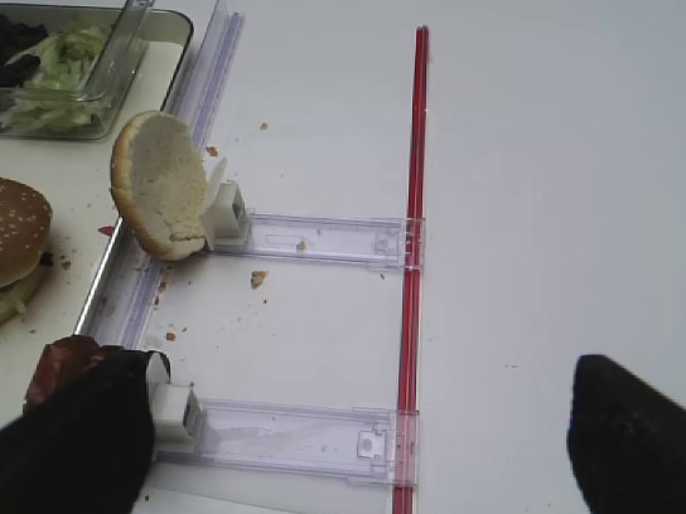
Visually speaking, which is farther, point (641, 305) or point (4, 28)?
point (4, 28)

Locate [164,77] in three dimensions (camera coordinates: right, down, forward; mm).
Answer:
(-144, -145, 498)

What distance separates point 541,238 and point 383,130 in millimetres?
143

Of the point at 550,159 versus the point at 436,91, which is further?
the point at 436,91

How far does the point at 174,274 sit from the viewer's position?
0.395 meters

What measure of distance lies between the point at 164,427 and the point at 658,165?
371 mm

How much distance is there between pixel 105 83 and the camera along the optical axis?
444 mm

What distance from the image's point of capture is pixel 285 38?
20.66 inches

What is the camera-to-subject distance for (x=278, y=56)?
0.511 m

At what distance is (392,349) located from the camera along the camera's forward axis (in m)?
0.363

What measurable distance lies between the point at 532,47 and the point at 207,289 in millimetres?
339

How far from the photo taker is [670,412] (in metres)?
0.093

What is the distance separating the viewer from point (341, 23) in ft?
1.755

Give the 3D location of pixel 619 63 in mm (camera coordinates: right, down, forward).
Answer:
(229, -160, 500)

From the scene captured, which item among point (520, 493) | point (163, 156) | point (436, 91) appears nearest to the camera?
point (520, 493)

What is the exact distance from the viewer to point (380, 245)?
1.325 feet

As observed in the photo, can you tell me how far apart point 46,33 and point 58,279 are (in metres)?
0.244

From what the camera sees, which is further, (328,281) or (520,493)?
(328,281)

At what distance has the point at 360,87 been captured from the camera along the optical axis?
489mm

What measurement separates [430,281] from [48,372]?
21.7 centimetres

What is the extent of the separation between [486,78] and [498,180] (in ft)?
0.357

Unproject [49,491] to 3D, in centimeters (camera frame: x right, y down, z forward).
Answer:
(-4.0, 3.2, 8.8)

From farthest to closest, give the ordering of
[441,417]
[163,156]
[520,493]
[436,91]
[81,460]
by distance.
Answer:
[436,91]
[163,156]
[441,417]
[520,493]
[81,460]
